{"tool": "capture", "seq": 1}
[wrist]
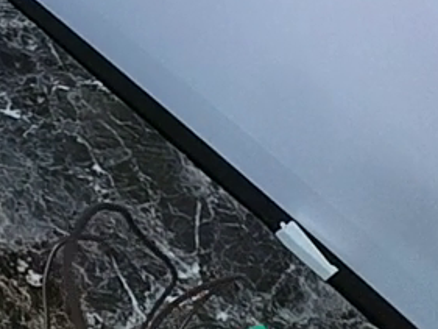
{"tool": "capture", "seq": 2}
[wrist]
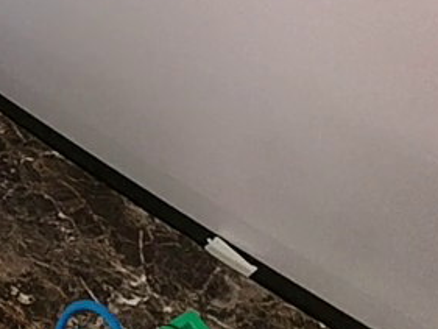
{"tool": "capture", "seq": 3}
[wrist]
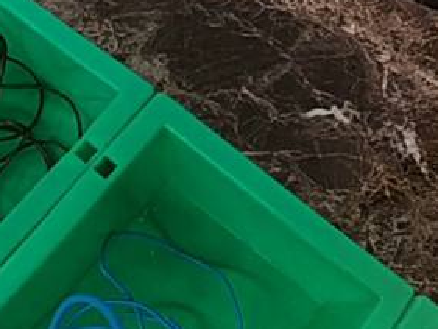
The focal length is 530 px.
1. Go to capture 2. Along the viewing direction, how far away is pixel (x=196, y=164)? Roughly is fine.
22 inches
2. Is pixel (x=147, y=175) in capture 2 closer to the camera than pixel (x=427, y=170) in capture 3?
No
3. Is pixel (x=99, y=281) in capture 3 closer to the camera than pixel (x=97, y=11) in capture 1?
Yes
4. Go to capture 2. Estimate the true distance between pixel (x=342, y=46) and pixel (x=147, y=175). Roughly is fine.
12 inches
